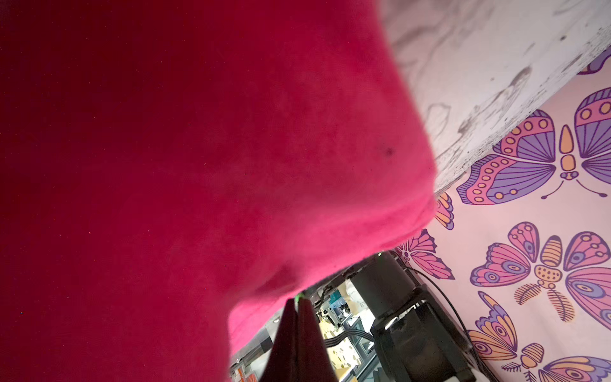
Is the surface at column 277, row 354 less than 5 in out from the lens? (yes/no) yes
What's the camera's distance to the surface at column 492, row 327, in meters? 0.475 m
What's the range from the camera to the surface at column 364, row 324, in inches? 43.7 in
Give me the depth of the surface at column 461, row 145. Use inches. 5.9 in
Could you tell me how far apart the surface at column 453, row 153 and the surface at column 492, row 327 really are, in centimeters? 54.7 cm
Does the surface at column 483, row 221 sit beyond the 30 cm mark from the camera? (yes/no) yes
